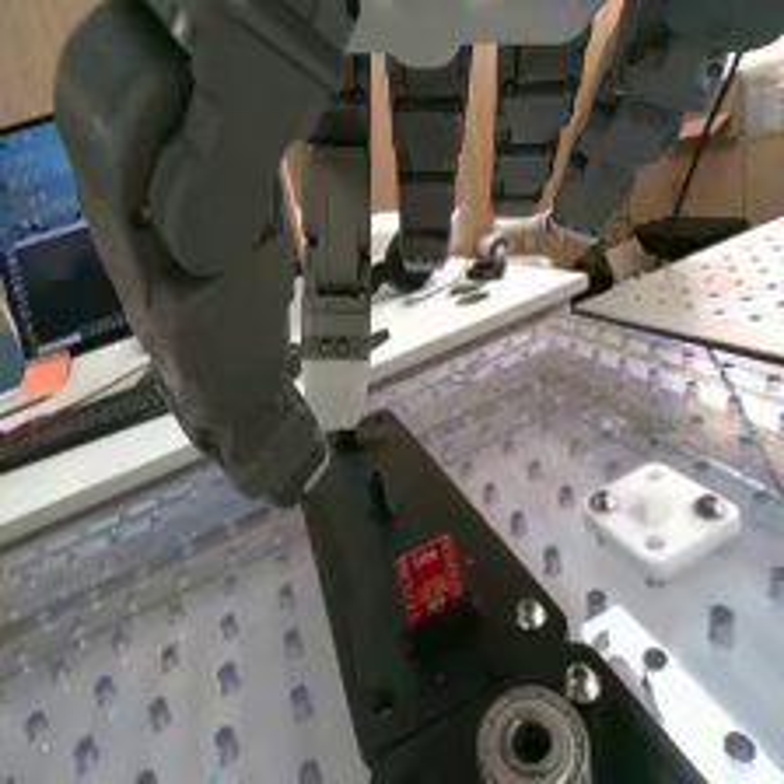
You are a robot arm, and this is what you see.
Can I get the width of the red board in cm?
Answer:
2.1
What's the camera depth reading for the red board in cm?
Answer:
15.6
